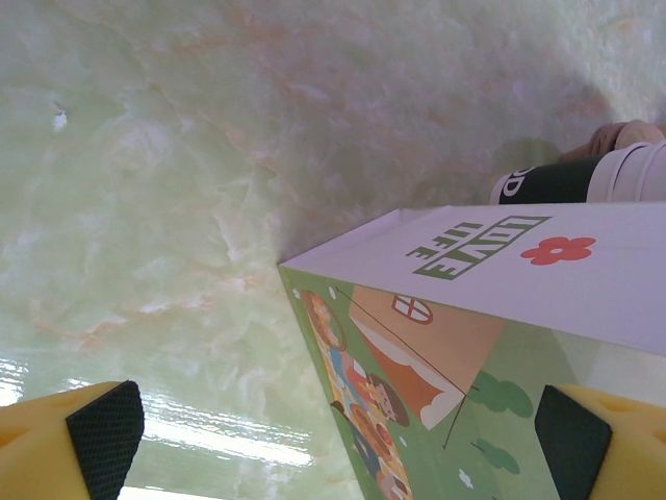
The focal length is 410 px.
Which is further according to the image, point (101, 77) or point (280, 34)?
point (280, 34)

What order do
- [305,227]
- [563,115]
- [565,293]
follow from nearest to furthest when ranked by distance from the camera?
1. [565,293]
2. [305,227]
3. [563,115]

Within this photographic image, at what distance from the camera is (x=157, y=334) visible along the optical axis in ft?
0.789

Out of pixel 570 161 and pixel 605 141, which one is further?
pixel 605 141

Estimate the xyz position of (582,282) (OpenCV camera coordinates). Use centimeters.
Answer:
(8.0, 1.1, 13.1)

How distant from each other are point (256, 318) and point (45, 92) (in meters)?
0.170

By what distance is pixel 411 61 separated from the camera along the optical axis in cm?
31.6

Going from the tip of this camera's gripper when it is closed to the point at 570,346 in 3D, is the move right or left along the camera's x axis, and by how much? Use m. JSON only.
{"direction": "right", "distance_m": 0.062}

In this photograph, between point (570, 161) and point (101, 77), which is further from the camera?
point (570, 161)

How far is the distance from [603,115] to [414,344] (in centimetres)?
43.3

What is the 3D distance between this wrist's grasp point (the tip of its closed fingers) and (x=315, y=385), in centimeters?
21.2

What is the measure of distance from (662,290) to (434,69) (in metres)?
0.263

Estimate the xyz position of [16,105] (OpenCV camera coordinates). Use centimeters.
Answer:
(-15.6, -7.1, 20.0)

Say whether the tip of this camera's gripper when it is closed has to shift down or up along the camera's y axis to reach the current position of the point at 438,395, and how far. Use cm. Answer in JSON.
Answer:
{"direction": "down", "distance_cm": 2.9}

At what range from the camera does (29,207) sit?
20.5 centimetres

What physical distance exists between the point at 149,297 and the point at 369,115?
0.640ft

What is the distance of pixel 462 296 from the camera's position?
0.144 meters

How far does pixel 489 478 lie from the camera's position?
0.159 m

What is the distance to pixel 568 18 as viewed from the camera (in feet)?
1.337

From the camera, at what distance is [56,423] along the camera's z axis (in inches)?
2.70

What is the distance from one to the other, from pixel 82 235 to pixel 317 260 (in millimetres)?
130

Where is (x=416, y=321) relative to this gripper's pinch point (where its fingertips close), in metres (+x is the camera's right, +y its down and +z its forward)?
(0.031, -0.002, 0.064)

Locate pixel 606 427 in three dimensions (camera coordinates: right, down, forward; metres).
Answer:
(0.048, 0.031, 0.071)

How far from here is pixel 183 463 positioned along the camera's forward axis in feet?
0.831

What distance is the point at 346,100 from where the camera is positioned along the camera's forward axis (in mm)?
290

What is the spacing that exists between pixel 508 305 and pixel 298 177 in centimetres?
18.0

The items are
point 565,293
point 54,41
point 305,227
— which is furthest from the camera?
point 305,227
